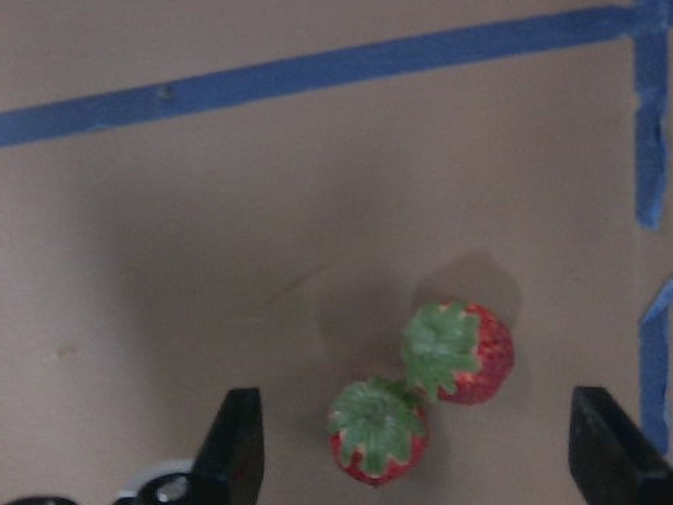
Measured from the camera, pixel (x=439, y=242) is 8 inches away.
From where the picture was taken, pixel (x=326, y=19) is about 7 inches away.
Measured from the camera, pixel (x=516, y=100) is 7 inches away.
From the lens, pixel (x=48, y=61) is about 7 inches away.
